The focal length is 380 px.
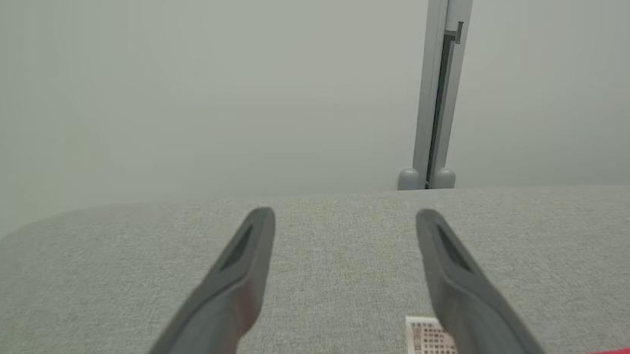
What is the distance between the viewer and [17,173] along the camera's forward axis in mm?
774

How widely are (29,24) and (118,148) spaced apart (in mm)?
232

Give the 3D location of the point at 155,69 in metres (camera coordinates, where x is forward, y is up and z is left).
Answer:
(0.658, 0.179, 0.262)

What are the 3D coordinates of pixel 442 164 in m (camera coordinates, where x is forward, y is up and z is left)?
(0.706, 0.025, -0.248)

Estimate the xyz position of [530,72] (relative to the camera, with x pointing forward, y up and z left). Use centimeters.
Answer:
(61.0, 18.1, -37.0)

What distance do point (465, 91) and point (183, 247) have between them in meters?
0.526

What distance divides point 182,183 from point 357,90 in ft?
1.255

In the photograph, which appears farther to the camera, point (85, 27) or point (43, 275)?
point (85, 27)

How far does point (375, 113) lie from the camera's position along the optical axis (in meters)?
0.665

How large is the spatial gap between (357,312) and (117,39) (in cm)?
60.9

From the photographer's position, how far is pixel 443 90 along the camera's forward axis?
0.644 meters

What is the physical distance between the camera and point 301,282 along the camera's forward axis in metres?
0.277

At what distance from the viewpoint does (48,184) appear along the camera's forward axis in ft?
2.561

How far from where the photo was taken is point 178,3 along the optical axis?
606 millimetres

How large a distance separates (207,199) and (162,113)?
1.117ft

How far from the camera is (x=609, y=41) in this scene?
57.4cm

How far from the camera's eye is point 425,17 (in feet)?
1.923

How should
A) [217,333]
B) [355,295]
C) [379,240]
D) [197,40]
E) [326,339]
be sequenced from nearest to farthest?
1. [217,333]
2. [326,339]
3. [355,295]
4. [379,240]
5. [197,40]

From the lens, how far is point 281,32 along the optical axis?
61.4 cm

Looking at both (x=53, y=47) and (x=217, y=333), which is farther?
(x=53, y=47)

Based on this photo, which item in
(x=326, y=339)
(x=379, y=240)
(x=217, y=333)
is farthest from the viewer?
(x=379, y=240)

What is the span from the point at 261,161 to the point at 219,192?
113mm

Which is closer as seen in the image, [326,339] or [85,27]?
[326,339]
